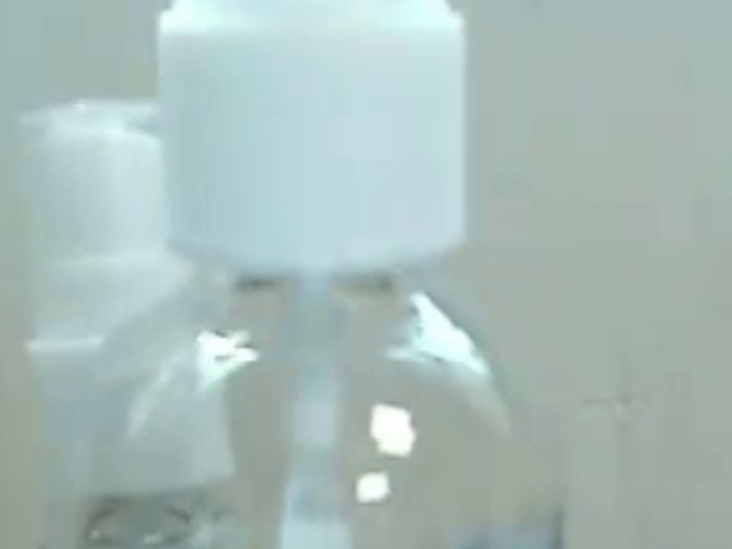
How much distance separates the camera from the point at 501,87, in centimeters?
The camera is 26.8 cm from the point at 501,87.
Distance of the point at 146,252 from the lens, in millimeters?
It's 121 mm away.
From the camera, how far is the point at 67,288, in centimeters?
Maybe 11.9 cm.
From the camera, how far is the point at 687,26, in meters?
Its depth is about 0.273 m.
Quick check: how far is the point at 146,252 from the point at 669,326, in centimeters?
They're about 20.0 cm apart.
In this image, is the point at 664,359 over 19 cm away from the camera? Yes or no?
yes
